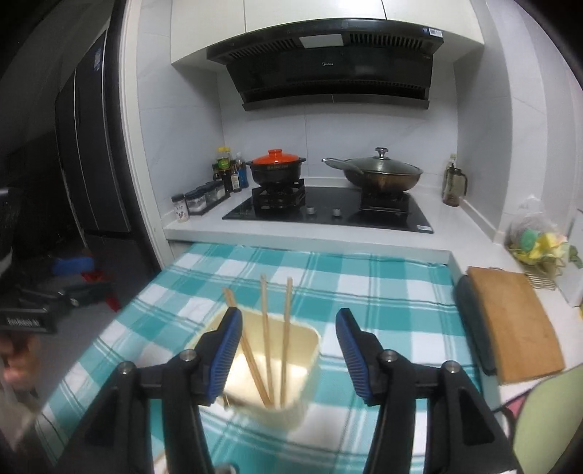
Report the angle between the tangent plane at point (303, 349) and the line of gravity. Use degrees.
about 1°
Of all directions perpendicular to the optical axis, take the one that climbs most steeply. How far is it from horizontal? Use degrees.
about 62°
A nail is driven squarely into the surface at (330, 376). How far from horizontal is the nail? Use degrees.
about 90°
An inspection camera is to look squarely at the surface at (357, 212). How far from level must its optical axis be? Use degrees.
about 86°
